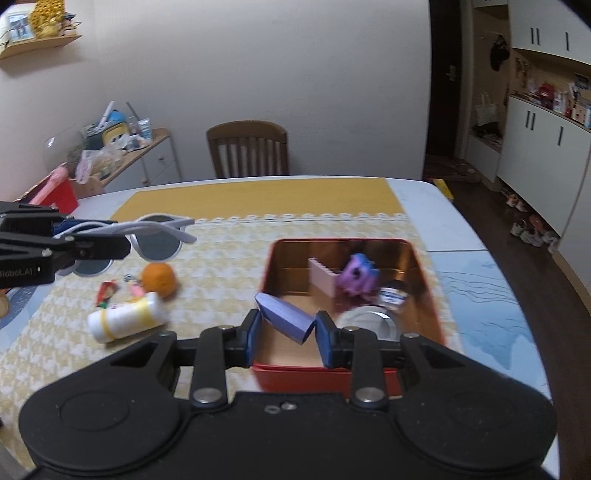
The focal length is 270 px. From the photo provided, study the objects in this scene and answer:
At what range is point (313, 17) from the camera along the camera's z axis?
0.865 metres

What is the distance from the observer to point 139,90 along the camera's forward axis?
3.492 ft

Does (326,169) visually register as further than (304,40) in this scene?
Yes

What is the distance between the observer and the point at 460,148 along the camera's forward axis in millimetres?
2525

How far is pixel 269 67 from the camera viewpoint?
1.029 meters

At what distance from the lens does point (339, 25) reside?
0.884 m

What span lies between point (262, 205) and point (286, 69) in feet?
2.837

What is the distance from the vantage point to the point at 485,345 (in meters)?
0.267

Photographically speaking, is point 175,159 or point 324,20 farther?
point 175,159

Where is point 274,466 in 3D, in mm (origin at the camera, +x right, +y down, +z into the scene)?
(-3, 38, 37)

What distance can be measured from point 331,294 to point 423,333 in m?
0.125

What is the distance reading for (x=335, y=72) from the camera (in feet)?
3.386

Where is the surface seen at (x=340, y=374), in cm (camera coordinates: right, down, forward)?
(4.3, 10.4, 21.4)

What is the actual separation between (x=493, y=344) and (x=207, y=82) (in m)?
1.374

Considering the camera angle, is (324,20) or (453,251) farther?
(324,20)

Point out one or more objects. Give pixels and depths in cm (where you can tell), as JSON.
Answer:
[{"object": "red tin", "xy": [332, 373]}, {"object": "round metal lid", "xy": [368, 325]}, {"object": "red wrapper", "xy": [105, 294], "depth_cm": 37.3}, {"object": "orange", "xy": [159, 279], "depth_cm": 34.8}, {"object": "sunglasses", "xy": [155, 240], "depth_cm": 19.3}, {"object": "yellow patterned tablecloth", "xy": [222, 266], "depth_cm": 42.3}]

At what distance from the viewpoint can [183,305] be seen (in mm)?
363

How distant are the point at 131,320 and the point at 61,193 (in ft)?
2.167
